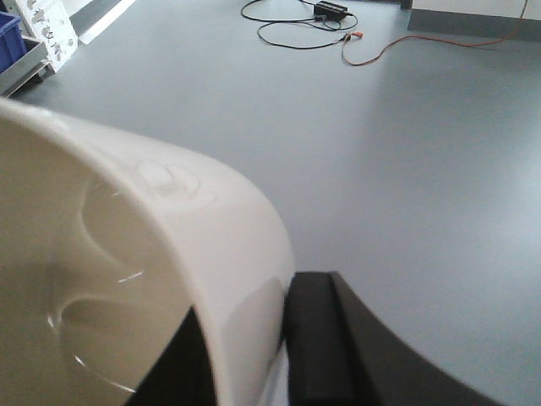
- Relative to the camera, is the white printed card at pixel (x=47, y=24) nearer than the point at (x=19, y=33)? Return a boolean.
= false
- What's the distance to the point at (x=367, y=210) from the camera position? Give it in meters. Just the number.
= 1.397
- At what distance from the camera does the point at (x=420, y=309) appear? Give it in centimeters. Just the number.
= 116.0
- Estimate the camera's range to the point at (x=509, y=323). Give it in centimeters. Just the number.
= 112.0
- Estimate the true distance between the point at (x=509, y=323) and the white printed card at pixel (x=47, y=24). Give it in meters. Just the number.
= 2.243
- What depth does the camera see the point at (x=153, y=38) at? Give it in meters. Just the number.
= 2.264
